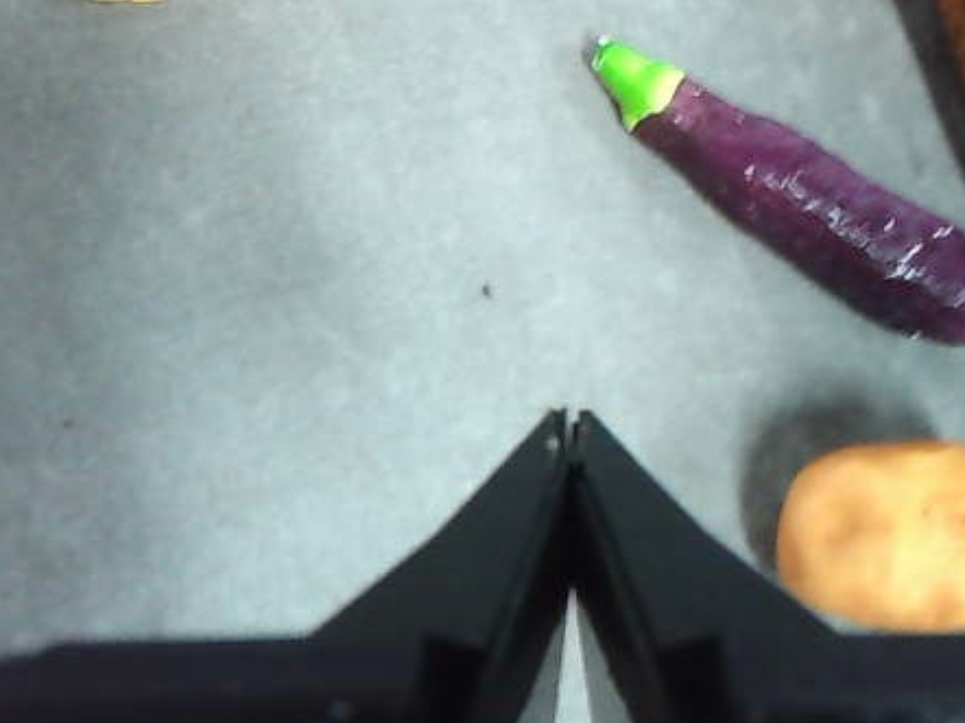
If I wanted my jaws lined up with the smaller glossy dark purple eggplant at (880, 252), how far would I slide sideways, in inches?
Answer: 4.0 to the right
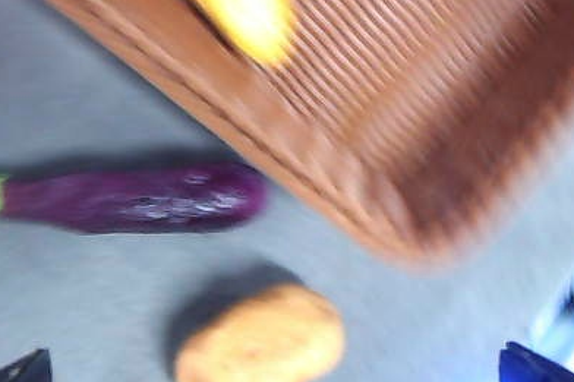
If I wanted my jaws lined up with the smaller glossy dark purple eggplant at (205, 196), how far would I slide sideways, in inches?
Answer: 1.5 to the left
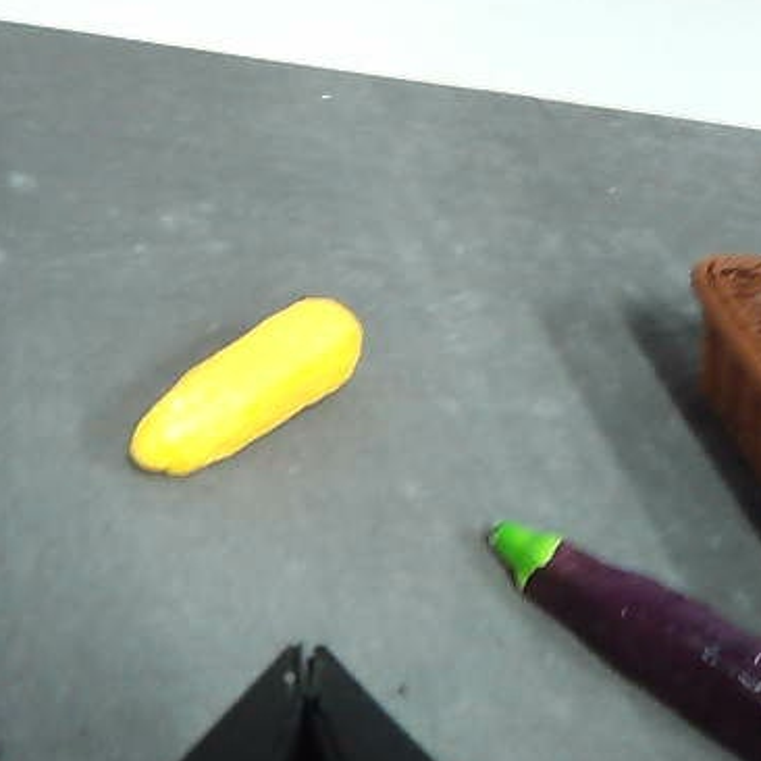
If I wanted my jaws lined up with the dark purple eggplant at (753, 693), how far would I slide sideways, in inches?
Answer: 6.6 to the right
